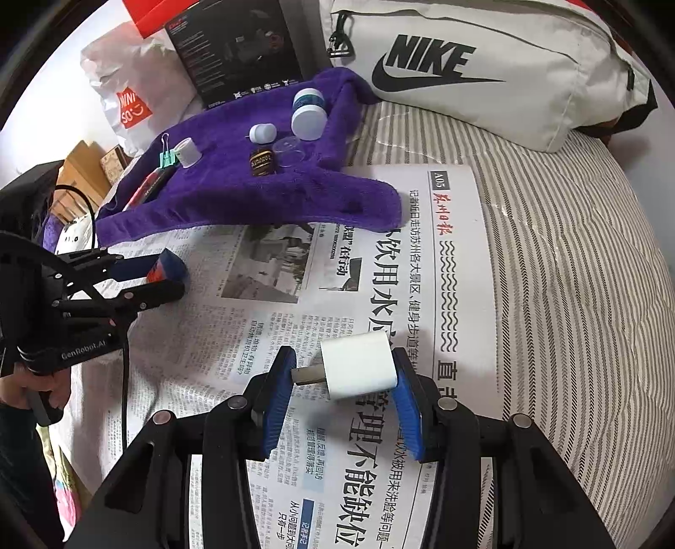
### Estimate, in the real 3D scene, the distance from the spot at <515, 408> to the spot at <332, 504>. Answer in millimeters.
107 millimetres

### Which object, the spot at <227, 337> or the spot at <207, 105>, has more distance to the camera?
The spot at <207, 105>

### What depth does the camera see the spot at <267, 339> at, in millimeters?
147 millimetres

